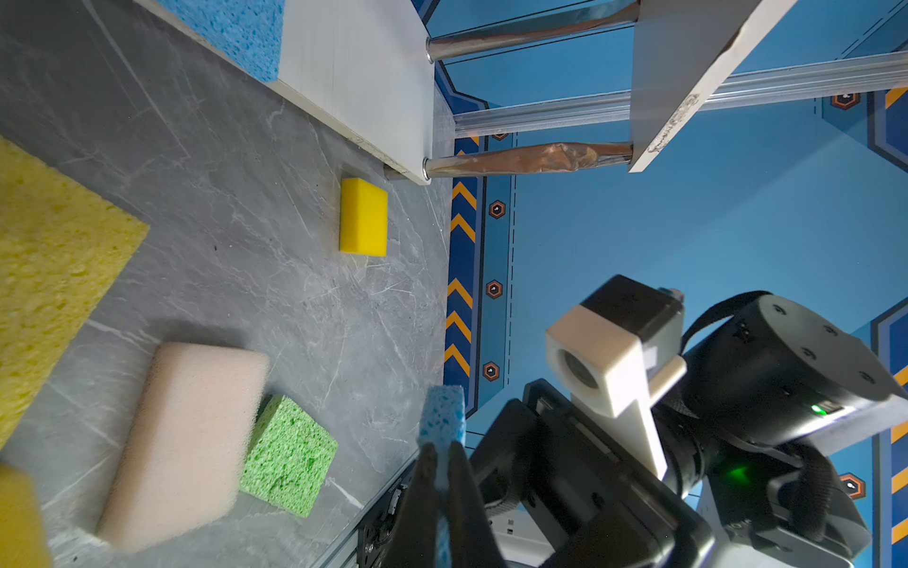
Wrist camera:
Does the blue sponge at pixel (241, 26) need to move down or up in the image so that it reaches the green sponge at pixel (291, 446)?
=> down
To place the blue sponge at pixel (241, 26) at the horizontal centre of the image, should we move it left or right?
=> right
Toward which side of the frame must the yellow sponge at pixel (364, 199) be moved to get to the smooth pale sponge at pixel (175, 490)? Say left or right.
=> left
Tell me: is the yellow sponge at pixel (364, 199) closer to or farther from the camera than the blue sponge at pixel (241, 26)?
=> farther
